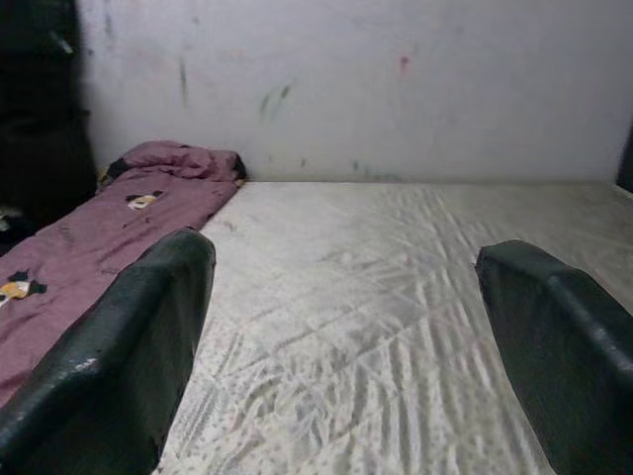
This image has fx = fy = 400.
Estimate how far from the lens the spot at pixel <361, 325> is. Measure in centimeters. 73.1 centimeters
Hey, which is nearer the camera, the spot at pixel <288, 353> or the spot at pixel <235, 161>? The spot at pixel <288, 353>
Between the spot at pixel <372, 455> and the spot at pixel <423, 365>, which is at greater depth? The spot at pixel <423, 365>
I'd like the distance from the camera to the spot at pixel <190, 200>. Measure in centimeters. 122.6 centimeters
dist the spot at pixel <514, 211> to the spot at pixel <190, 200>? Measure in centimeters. 96.1 centimeters
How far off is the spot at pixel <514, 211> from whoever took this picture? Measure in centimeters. 116.4 centimeters
